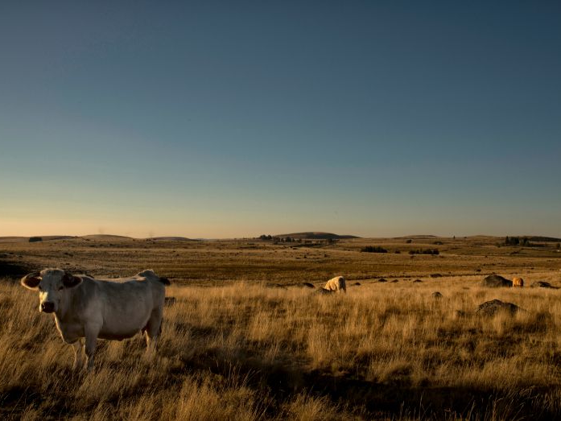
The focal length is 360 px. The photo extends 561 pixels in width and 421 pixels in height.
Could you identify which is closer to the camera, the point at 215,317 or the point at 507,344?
the point at 507,344

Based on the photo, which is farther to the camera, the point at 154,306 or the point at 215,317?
the point at 215,317

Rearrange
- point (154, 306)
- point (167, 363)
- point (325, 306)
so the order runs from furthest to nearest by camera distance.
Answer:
point (325, 306), point (154, 306), point (167, 363)

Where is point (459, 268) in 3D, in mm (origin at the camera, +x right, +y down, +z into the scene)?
(35116, 11472, 70754)

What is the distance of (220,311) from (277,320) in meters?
2.52

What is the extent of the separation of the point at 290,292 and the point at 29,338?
1079 centimetres

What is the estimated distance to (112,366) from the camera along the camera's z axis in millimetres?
6378

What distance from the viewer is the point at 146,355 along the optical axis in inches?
266

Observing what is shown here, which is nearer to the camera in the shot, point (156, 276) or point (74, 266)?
point (156, 276)

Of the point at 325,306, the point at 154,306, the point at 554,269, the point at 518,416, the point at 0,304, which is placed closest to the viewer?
the point at 518,416

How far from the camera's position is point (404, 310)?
40.3ft

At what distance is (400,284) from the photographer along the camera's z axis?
113ft

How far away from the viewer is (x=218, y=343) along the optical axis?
802 centimetres

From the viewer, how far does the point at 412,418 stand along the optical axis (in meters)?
4.87

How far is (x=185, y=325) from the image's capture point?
9820 millimetres

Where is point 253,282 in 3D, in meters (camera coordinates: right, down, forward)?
(-2.52, 6.78, 33.86)

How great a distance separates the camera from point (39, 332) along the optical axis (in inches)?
328

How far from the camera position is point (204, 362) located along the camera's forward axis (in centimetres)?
677

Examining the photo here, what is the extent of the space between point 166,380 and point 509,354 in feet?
22.5

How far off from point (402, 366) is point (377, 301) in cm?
730

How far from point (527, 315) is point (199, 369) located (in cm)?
942

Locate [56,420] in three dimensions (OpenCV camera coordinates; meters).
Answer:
(-2.71, 2.55, 4.46)

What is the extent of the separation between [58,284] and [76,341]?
1.47 m
